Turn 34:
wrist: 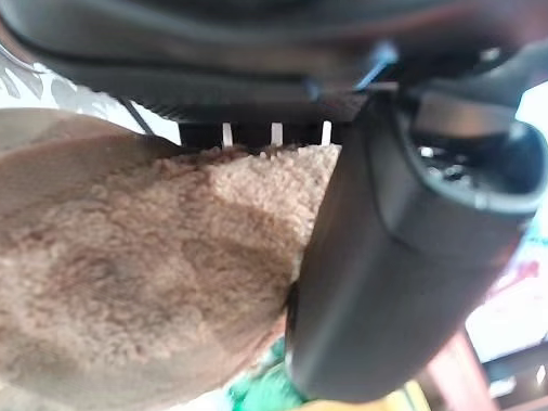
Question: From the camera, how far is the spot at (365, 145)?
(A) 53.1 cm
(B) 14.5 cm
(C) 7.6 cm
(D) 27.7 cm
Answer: C

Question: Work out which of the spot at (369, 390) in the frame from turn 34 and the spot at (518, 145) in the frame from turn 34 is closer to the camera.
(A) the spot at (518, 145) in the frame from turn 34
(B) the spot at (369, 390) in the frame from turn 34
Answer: A

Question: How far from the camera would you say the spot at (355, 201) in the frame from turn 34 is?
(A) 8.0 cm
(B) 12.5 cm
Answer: A

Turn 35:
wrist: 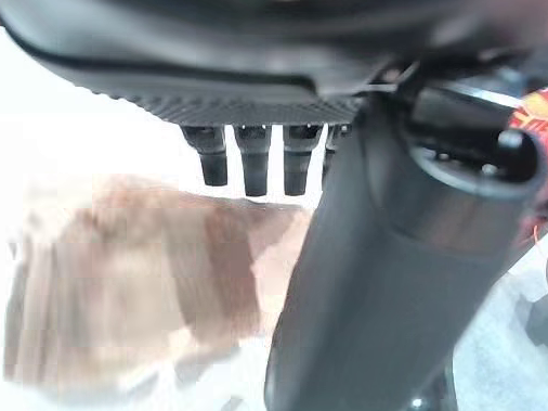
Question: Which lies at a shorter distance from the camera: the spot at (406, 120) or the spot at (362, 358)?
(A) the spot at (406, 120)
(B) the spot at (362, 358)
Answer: A

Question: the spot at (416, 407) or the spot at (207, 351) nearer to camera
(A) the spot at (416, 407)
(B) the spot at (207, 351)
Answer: B

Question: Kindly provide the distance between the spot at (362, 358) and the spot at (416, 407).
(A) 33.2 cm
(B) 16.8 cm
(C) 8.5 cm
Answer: B

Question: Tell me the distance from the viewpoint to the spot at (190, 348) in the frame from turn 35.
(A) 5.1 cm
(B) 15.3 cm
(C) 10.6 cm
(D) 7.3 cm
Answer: B

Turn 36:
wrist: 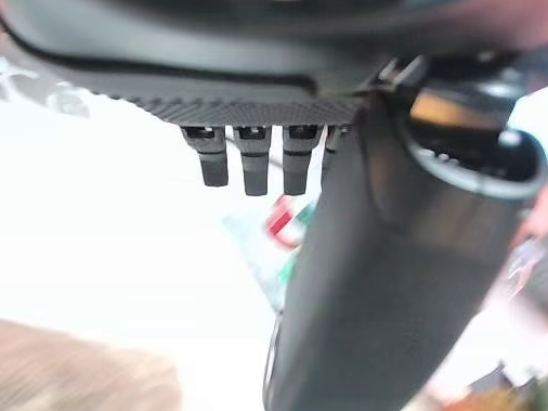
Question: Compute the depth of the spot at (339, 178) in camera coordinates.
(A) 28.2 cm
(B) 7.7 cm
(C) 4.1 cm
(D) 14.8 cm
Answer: B

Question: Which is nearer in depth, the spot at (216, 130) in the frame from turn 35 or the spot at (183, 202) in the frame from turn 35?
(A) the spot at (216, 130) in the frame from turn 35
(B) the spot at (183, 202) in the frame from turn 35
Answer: A

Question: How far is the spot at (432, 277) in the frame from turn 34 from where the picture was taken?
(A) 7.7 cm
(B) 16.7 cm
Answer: A

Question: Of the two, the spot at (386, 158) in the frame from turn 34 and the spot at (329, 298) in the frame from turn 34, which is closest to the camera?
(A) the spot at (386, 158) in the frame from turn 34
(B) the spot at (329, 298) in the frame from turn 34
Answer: A

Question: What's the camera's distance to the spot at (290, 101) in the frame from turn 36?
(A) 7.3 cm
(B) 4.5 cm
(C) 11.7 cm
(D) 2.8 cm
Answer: A

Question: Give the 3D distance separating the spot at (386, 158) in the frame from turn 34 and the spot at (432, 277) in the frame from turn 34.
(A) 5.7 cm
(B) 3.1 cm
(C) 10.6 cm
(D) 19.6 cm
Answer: B

